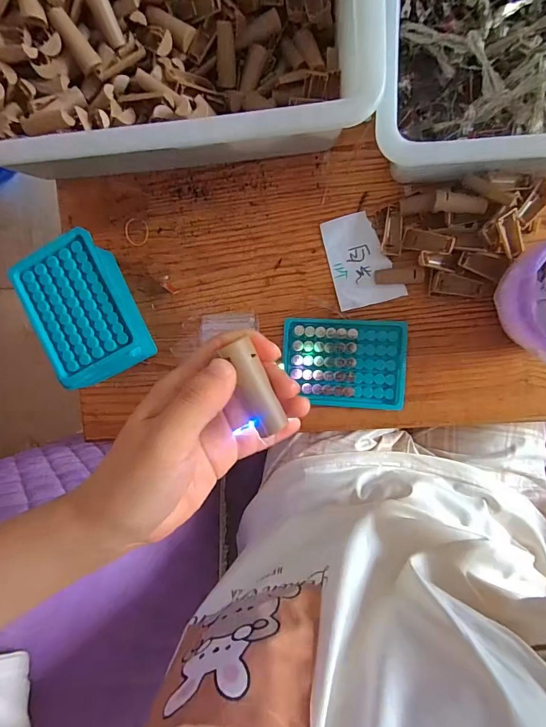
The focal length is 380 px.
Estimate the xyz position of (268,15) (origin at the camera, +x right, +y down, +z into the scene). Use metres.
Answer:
(-0.004, -0.333, 0.367)

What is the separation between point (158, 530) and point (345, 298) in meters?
0.31

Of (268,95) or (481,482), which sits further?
(481,482)

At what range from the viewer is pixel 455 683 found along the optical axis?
0.21m

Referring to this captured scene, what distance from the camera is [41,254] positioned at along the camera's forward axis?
0.39m

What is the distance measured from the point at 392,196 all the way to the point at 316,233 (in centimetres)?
8.8

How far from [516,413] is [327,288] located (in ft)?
0.79

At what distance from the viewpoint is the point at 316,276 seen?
1.402 ft

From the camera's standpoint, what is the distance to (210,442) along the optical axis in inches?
8.46

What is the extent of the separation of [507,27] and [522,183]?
0.13 meters

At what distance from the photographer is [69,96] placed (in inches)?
13.85

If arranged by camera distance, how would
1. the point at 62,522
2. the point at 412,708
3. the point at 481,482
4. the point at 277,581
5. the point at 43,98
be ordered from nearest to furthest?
the point at 62,522
the point at 412,708
the point at 277,581
the point at 43,98
the point at 481,482

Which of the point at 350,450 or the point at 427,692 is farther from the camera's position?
the point at 350,450

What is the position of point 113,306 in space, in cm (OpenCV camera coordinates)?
(-16.0, -5.7, 38.3)

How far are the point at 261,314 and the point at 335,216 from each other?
13.3cm

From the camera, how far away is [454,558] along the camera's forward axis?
0.36 meters

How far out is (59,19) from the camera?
1.092ft

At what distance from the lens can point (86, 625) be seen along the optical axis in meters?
0.30

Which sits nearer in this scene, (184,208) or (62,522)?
(62,522)

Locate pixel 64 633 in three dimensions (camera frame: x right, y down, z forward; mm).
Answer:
(-154, 199, 280)

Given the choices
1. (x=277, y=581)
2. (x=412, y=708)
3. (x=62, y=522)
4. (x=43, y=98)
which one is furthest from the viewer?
(x=43, y=98)

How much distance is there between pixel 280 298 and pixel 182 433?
0.29 m

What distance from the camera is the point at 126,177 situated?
17.46 inches
